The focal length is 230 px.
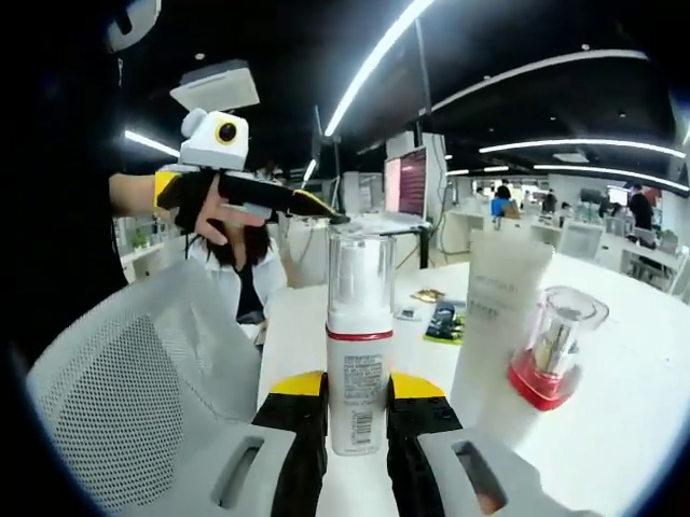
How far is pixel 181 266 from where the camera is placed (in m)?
0.227

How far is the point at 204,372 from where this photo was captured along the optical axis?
0.659 feet

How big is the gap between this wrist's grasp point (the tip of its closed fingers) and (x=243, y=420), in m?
0.199

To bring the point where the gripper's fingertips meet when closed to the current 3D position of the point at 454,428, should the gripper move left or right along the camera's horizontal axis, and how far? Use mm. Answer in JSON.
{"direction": "right", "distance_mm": 21}

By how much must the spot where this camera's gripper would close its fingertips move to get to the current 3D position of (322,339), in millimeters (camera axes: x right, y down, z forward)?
(-68, 58, 221)

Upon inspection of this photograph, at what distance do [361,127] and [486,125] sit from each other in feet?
14.159

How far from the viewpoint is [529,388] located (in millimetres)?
73

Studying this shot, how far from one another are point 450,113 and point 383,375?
4.674m

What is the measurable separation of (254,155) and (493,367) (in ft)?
18.853

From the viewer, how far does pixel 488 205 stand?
8.847ft

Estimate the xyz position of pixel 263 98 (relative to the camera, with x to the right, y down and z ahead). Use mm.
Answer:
(-1407, -2541, 2447)

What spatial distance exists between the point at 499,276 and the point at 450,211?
12.507 ft

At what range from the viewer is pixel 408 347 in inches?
12.44

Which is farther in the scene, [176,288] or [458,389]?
[176,288]

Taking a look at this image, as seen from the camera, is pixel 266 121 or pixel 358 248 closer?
pixel 358 248

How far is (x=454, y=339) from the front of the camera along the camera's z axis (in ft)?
1.039

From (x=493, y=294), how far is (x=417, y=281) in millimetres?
465

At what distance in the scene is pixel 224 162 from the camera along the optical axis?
202mm

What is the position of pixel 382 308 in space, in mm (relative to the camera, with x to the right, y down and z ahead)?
(9, 15, 88)

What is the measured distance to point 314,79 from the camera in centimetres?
219.2

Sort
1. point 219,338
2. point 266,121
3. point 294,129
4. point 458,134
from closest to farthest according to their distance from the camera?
point 219,338 → point 266,121 → point 294,129 → point 458,134

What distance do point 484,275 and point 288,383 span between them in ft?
0.396

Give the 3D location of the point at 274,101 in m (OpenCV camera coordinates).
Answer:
(-1.292, -2.583, 2.618)

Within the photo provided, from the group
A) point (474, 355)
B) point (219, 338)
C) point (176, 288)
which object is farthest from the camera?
point (219, 338)

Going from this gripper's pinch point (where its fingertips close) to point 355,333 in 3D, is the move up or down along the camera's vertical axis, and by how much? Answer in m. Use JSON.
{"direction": "up", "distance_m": 0.030}

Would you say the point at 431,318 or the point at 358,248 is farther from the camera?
the point at 431,318

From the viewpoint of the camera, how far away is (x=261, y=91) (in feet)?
7.286
